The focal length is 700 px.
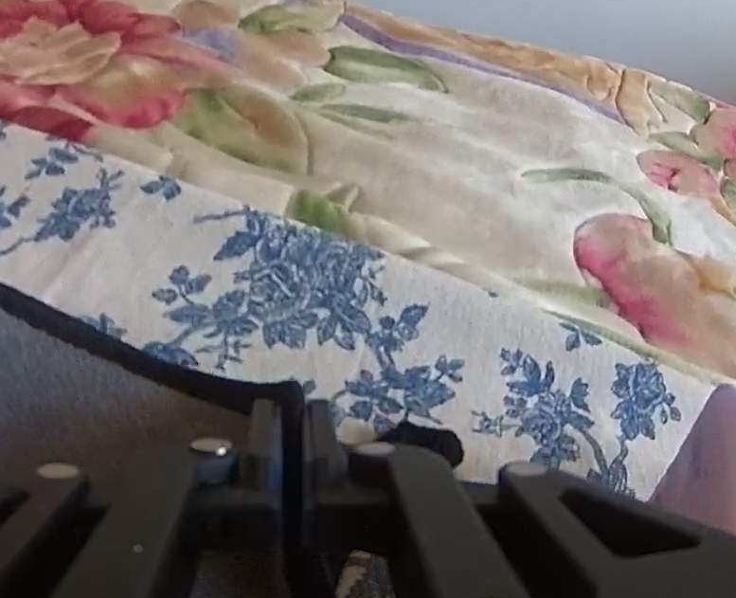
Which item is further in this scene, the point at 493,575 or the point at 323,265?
the point at 323,265

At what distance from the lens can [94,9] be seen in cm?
51.7

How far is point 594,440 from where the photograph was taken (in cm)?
22.2

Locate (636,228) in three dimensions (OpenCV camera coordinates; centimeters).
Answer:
(16.2, -4.0, 40.0)

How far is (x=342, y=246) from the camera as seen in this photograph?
267 millimetres

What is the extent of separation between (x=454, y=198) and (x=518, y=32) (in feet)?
3.477

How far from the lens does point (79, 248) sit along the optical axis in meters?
0.234

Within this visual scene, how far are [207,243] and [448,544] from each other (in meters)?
0.199

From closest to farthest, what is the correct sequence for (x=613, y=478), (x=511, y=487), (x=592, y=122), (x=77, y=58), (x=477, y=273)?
(x=511, y=487) → (x=613, y=478) → (x=477, y=273) → (x=77, y=58) → (x=592, y=122)

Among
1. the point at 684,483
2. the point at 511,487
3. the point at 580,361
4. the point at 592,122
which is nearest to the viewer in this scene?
the point at 511,487

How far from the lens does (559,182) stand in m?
0.434

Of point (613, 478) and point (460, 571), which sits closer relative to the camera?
point (460, 571)

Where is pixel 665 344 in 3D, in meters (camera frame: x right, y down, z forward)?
(0.141, 0.023, 0.310)

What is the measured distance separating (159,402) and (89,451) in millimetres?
26

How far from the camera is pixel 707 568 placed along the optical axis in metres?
0.063

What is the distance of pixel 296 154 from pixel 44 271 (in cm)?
20.0

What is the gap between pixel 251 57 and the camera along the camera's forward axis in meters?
0.509

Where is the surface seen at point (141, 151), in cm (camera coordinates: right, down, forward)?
(-10.6, -6.9, 31.4)

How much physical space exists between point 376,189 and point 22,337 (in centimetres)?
22.6

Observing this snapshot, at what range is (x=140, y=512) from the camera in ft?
0.246

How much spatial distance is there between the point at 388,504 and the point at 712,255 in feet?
1.281

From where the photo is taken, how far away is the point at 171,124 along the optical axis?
38.9 centimetres

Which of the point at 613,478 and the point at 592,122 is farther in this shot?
the point at 592,122
